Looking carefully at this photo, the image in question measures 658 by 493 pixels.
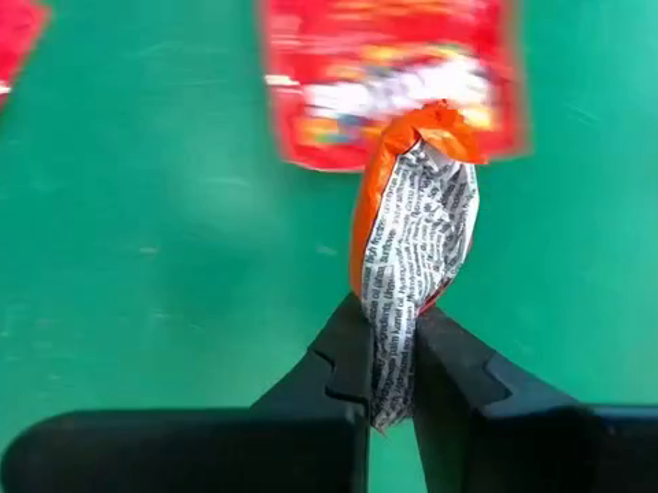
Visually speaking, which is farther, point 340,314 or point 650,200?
point 650,200

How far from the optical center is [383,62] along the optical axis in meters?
0.14

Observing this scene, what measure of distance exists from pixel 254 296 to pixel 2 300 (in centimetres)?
8.6

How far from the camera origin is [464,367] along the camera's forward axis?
0.223ft

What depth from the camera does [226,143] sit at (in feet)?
0.51

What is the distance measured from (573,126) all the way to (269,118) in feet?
0.36

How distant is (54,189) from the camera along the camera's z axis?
0.16 m

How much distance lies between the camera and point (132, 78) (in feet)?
0.50

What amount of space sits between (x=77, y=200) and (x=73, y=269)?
0.94 inches

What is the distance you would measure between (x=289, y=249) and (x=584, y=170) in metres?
0.11

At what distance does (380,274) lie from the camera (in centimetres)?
8.4

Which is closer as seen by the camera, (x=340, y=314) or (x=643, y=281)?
(x=340, y=314)

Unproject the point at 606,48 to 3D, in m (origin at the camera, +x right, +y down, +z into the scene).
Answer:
(0.101, -0.072, 0.154)

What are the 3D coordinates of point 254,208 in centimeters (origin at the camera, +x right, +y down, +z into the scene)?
(-2.6, -1.3, 15.8)

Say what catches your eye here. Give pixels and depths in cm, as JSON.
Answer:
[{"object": "orange-and-white wrapped candy", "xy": [410, 218], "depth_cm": 8.5}, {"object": "flat red candy packet", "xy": [392, 76], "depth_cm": 14.4}]

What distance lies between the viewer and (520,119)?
15.6cm

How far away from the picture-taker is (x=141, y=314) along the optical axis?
0.16m
